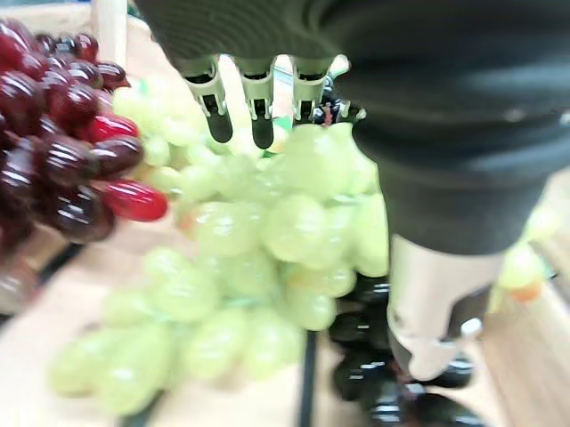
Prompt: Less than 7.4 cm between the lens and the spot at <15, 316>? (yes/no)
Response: no

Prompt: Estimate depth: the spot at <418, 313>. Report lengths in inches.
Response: around 3.1 in

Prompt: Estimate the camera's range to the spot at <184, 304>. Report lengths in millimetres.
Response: around 121 mm

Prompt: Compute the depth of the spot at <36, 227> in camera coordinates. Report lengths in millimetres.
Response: around 151 mm

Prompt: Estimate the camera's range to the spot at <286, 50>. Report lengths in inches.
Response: around 2.8 in

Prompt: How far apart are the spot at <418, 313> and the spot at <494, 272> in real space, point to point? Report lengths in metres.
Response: around 0.022 m

